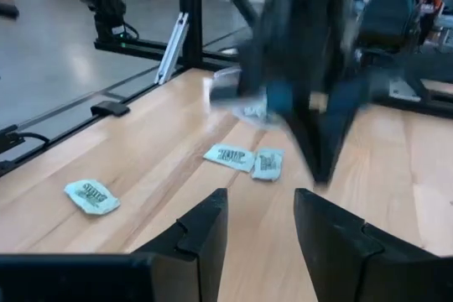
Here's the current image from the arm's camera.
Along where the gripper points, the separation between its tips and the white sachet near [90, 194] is 14.2 centimetres.
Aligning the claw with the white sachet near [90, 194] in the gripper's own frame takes 15.4 centimetres left and 7.8 centimetres down.
